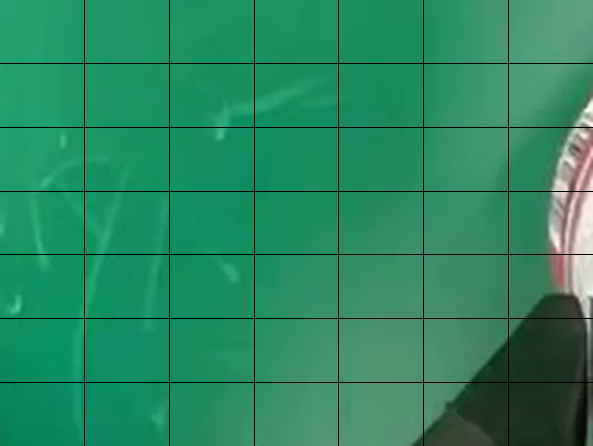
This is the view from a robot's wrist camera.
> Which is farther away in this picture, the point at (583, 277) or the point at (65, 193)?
The point at (65, 193)
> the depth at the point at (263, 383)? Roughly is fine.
187 millimetres
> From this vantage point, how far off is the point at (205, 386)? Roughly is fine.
189 millimetres
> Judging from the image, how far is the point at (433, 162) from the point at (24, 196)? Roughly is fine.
77 millimetres
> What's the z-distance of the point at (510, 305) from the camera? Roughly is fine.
176 millimetres
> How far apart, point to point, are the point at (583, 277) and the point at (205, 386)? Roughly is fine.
94 millimetres
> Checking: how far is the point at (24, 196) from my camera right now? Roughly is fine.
186 millimetres
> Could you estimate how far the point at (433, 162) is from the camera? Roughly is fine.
172 millimetres
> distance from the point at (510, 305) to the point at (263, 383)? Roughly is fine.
52 millimetres
